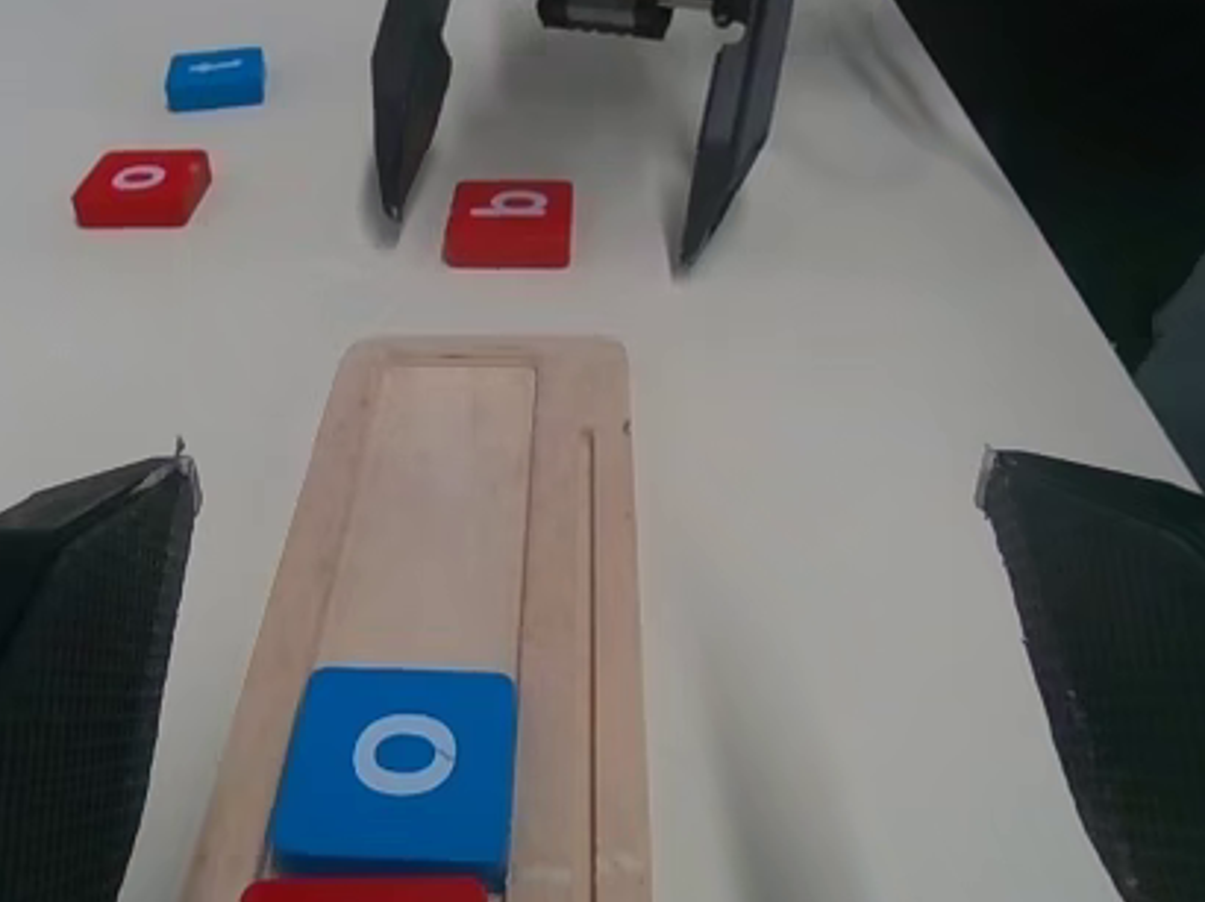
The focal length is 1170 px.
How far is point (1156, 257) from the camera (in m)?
0.888
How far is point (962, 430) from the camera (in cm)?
22.9
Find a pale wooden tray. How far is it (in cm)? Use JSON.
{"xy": [462, 530], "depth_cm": 19.8}
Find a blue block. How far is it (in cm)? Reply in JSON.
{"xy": [398, 768], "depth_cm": 15.2}
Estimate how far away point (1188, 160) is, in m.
0.839
